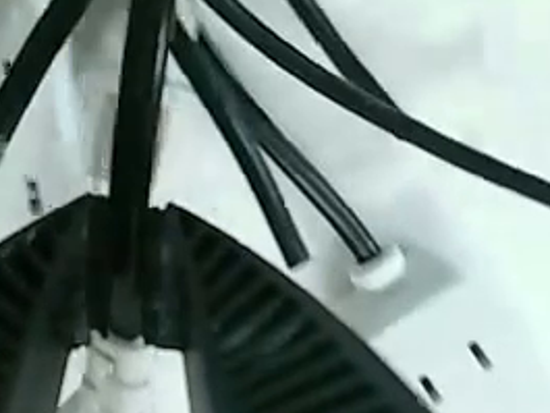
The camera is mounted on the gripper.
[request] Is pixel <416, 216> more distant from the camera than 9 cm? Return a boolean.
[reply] true
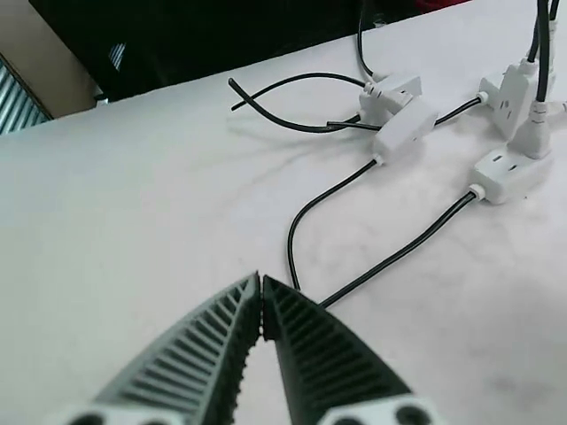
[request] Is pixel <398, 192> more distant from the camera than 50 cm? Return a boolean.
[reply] false
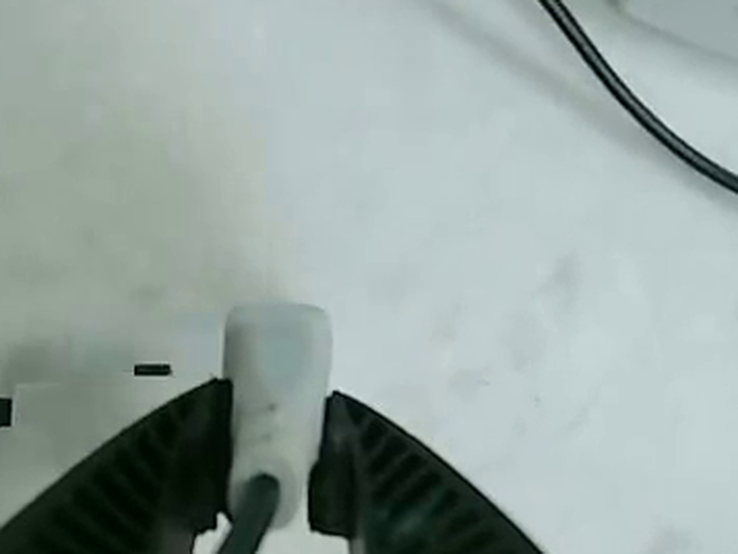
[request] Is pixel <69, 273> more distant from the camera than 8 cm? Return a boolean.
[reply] true
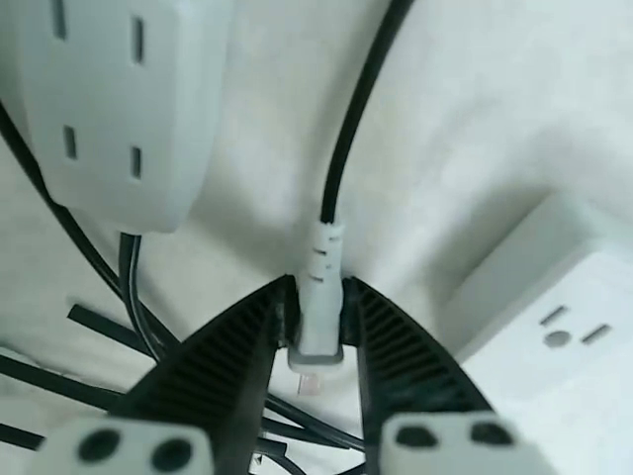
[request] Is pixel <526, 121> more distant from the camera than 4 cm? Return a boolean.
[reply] true
